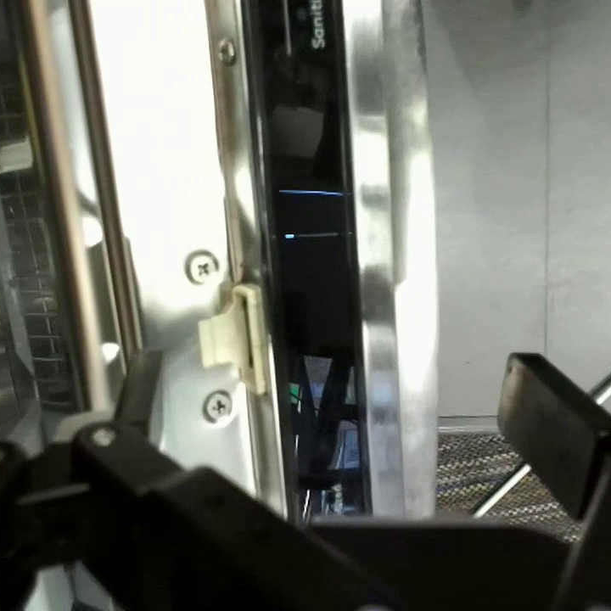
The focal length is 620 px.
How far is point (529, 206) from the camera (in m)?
0.837
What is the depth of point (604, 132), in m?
0.795
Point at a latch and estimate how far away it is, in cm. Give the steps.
Location: (231, 332)
Edges: (200, 344), (266, 337)
Size in pixels = sqrt((266 - 200)**2 + (344 - 337)**2) = 66 px
Actual size ~ 2.0 cm
Distance from the camera = focal length * actual size / size in pixels = 620 * 2.0 / 66 = 18.8 cm
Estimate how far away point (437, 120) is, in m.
0.831
